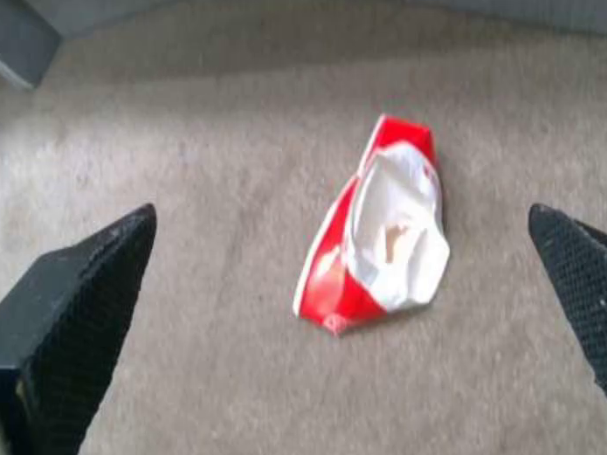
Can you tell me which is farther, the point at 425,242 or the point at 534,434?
the point at 425,242

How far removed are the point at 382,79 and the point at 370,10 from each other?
0.081 meters

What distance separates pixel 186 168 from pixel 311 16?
211 millimetres

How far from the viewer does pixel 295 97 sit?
0.495 metres

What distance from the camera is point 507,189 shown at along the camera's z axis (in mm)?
368

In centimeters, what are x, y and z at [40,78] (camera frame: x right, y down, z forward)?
(-48.5, -20.7, 77.7)

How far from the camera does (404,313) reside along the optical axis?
1.199 feet

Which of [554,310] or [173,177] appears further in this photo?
[173,177]

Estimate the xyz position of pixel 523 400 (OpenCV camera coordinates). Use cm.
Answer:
(16.0, 9.5, 31.1)

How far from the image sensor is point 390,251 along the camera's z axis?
35.5cm

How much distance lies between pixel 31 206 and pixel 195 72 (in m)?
0.299

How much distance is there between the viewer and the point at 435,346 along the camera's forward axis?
0.347 m

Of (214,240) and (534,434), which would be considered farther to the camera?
(214,240)

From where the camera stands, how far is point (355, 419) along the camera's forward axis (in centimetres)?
35.3

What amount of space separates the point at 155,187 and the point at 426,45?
0.350 metres

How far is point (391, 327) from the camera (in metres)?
0.365

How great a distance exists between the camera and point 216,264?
18.14 inches

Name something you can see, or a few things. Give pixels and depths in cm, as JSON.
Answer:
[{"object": "red packet", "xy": [378, 226], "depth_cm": 35.4}]
